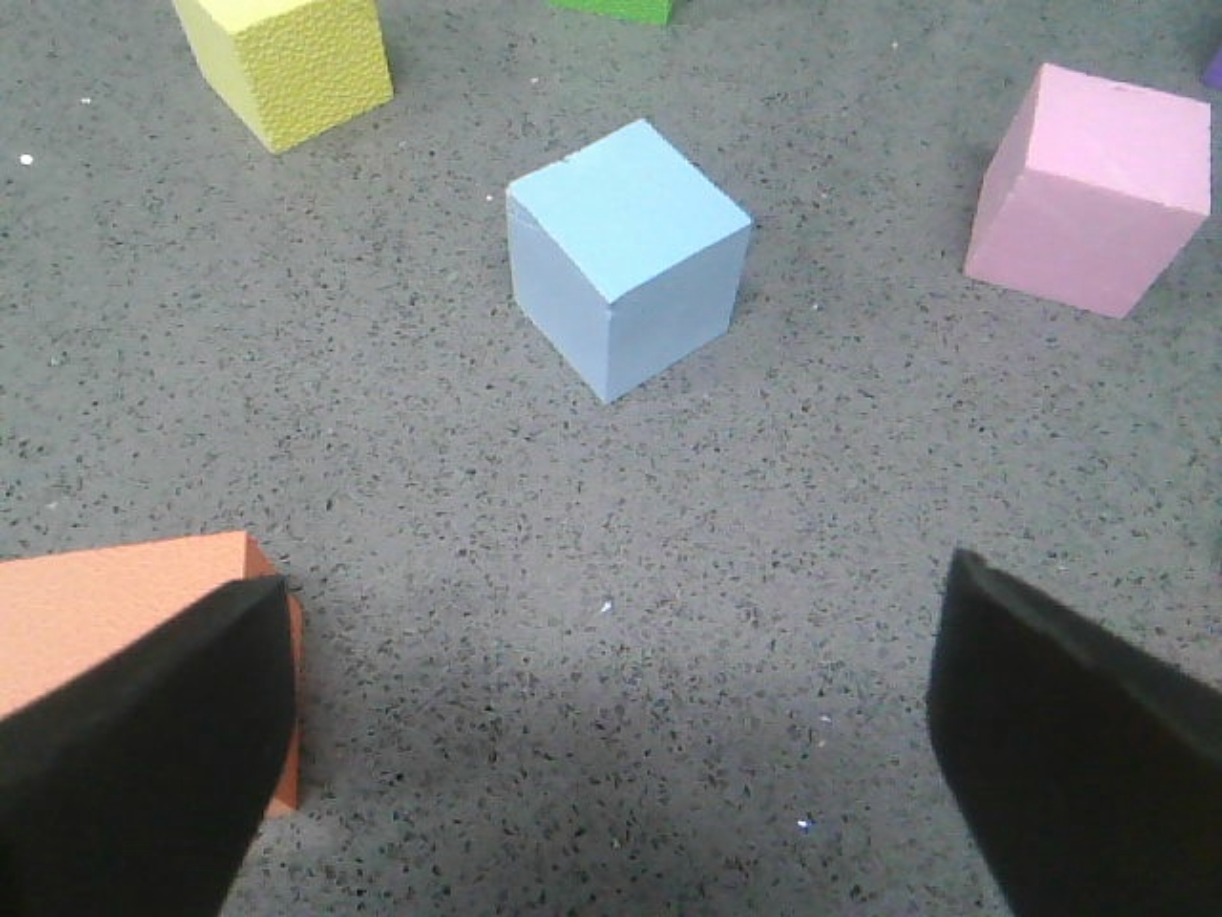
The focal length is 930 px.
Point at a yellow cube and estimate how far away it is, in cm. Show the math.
Position in the image: (298, 67)
Endpoints: (205, 76), (388, 76)
Apparent size = 388 - 205 = 183 px
Actual size ≈ 7.8 cm
Depth = focal length × actual size / apparent size = 930 × 7.8 / 183 = 39.6 cm
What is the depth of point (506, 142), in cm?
40.8
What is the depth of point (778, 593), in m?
0.304
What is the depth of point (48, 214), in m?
0.376
